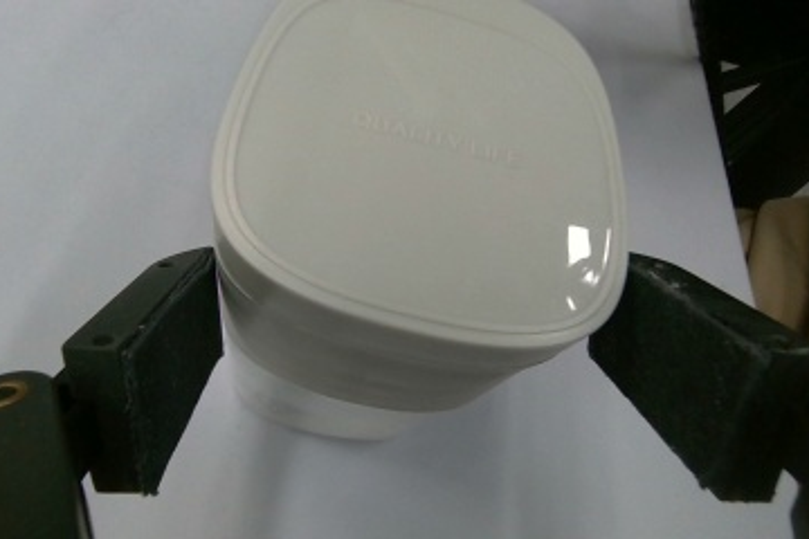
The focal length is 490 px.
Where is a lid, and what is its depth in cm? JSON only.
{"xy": [419, 180], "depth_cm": 7.9}
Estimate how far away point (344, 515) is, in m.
0.16
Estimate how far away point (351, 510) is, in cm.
16.2
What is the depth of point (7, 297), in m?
0.17
